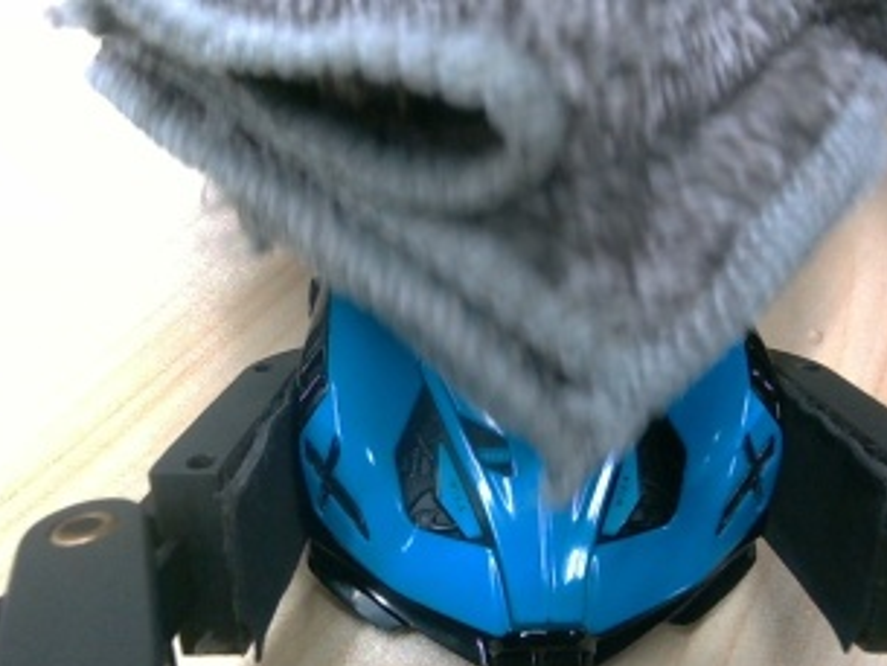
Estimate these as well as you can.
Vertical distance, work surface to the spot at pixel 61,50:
0.0 centimetres
